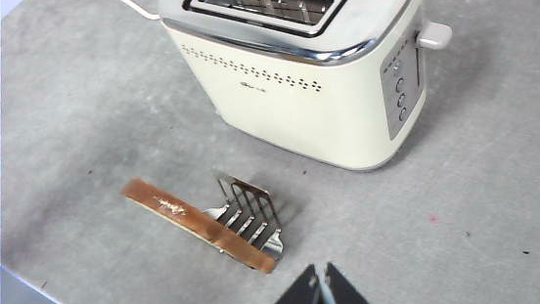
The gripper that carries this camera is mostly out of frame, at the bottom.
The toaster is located 26.8 cm from the end effector's fingertips.
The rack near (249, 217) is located 37.9 cm from the end effector's fingertips.
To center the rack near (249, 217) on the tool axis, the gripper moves 8.0 cm to the left and 13.5 cm down.
